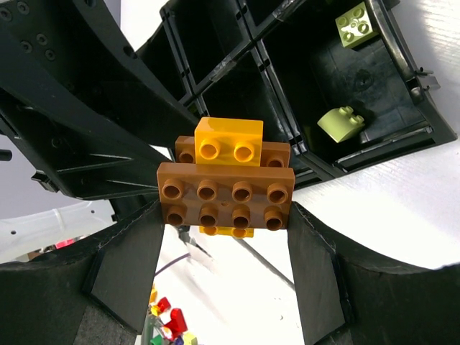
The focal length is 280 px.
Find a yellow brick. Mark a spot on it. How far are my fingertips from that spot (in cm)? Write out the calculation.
Where the fingertips would meet: at (225, 206), depth ≈ 14.9 cm
Yellow brick: at (226, 141), depth ≈ 12.8 cm
Ahead = object depth − fingertip depth = 12.8 − 14.9 = -2.1 cm
Right of the fingertips ≈ 0.1 cm
Down from the fingertips ≈ -3.2 cm
Total distance = √(ahead² + right² + down²) = √((-2.1)² + 0.1² + (-3.2)²) = 3.8 cm
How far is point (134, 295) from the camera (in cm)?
10.3
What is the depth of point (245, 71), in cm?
36.1
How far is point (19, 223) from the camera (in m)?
0.438
